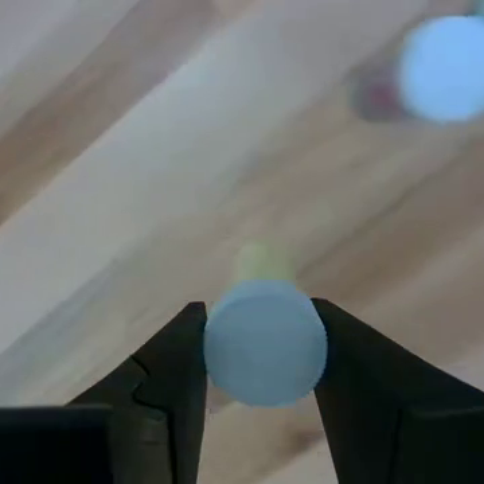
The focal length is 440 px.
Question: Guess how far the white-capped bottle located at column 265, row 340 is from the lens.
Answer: Around 8.8 centimetres.

